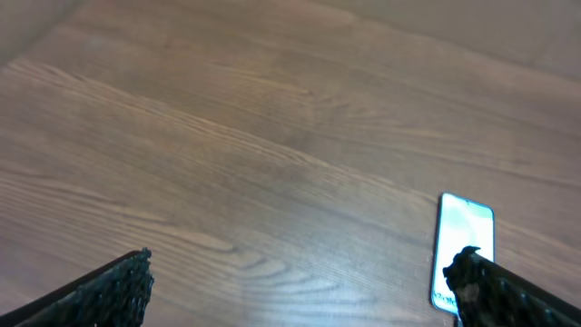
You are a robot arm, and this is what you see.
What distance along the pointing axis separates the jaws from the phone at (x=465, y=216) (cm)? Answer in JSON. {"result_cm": 26.8}
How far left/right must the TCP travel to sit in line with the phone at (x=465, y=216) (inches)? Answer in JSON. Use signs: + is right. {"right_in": 9.7}
